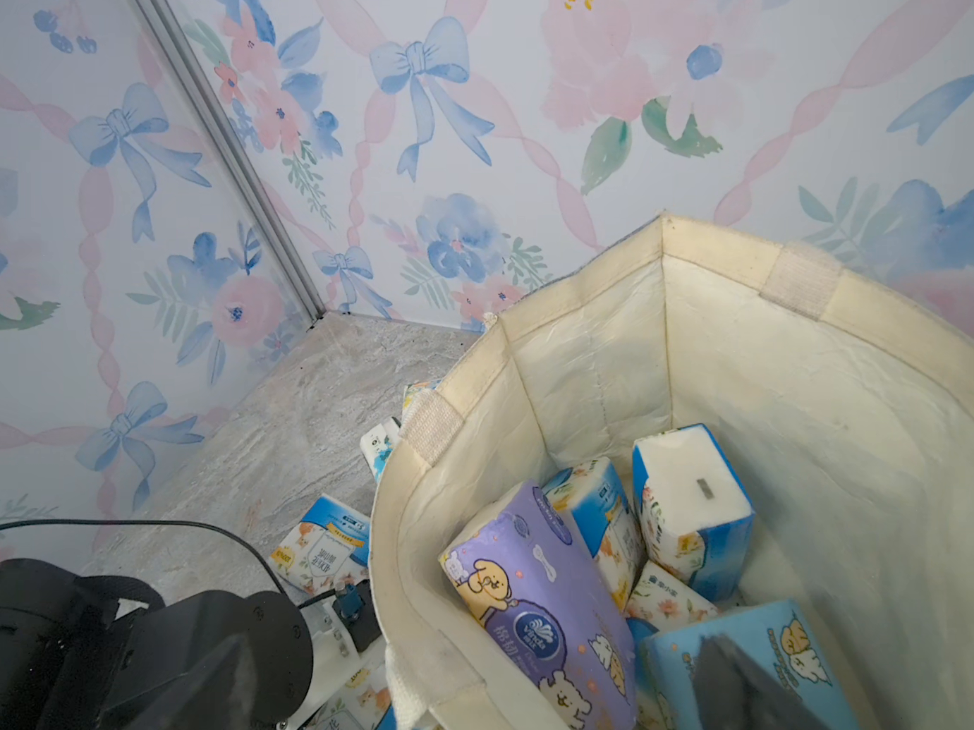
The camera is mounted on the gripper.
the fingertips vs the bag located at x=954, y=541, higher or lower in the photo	lower
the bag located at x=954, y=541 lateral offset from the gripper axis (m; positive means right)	+0.222
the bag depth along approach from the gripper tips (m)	0.111
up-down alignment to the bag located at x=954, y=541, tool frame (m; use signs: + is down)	+0.071
